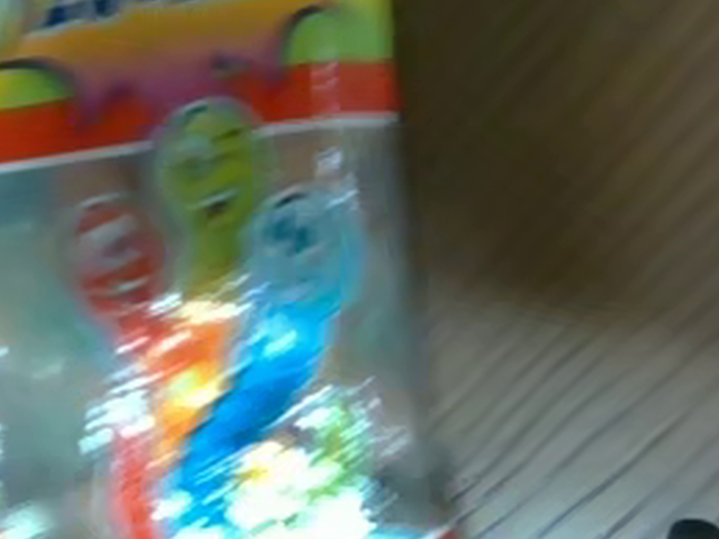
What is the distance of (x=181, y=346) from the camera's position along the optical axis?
132 mm

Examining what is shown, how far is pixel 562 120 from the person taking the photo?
0.470 feet

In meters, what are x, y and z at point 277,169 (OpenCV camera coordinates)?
(-0.012, -0.014, 0.129)

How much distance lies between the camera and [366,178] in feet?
0.428

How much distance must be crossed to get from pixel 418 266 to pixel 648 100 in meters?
0.043

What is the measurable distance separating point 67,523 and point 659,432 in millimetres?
95

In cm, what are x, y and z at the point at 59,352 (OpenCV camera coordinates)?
(-4.7, 1.3, 13.5)

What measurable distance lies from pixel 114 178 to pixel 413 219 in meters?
0.049

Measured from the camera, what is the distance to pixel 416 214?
15.0 cm

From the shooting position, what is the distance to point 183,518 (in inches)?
5.44

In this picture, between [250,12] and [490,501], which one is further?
[490,501]

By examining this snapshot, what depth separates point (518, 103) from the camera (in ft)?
0.473

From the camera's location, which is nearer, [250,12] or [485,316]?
[250,12]

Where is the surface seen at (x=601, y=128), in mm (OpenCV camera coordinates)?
(36, -22, 142)

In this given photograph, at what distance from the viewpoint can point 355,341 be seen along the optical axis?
131 millimetres

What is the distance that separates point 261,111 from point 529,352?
0.058 m

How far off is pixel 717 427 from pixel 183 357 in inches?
3.22

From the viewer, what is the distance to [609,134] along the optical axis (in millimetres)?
142

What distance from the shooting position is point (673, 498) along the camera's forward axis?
0.481 feet
